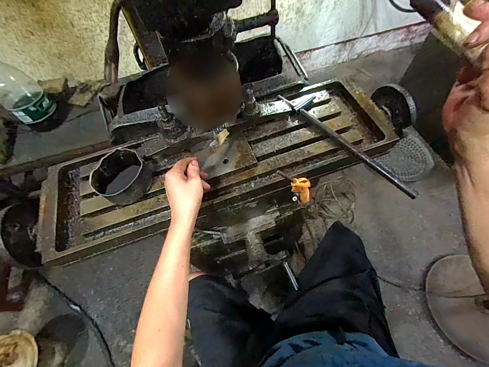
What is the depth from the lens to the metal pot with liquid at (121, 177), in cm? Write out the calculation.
Opposite edges: (137, 153), (98, 195)
Actual size across the view ≈ 12.3 cm
Size in pixels = √((137 − 98)² + (195 − 153)²) = 57 px
Focal length ≈ 240 px
Distance from the camera = focal length × actual size ÷ size in pixels = 240 × 12.3 ÷ 57 = 51.8 cm
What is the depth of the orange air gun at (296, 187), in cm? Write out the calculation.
Opposite edges: (280, 170), (302, 206)
Actual size across the view ≈ 9.5 cm
Size in pixels = √((302 − 280)² + (206 − 170)²) = 42 px
Distance from the camera = focal length × actual size ÷ size in pixels = 240 × 9.5 ÷ 42 = 54.3 cm
